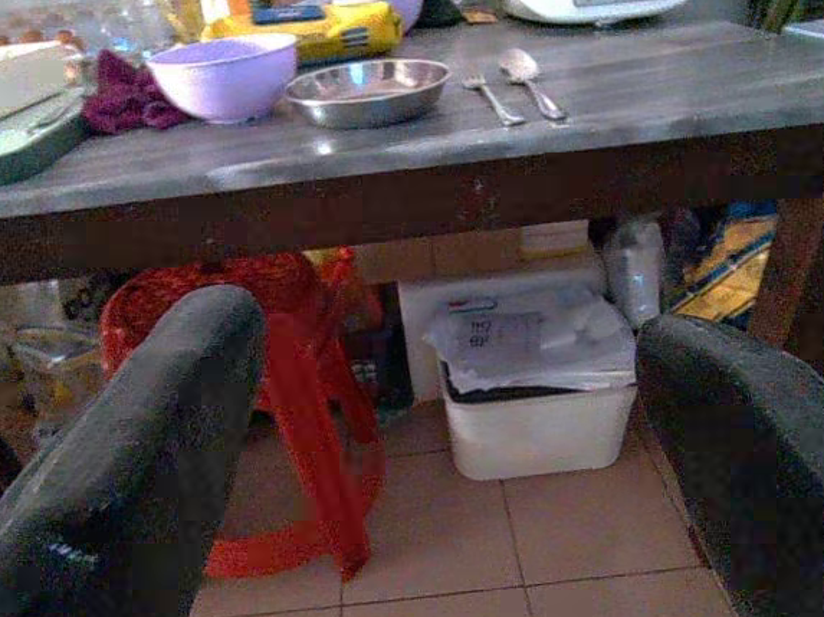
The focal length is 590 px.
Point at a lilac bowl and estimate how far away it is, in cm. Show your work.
Position in the image: (225, 81)
Edges: (161, 90), (295, 72)
Size in pixels = √((295 − 161)² + (90 − 72)²) = 135 px
Actual size ≈ 12.4 cm
Depth = focal length × actual size / size in pixels = 590 × 12.4 / 135 = 54.2 cm
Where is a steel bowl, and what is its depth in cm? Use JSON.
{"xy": [381, 82], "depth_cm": 57.7}
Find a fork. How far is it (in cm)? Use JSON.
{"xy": [473, 82], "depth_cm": 58.9}
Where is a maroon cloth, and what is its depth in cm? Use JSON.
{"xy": [128, 102], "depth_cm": 58.8}
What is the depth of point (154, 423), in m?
0.064
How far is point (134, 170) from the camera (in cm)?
48.0
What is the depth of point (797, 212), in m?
0.574
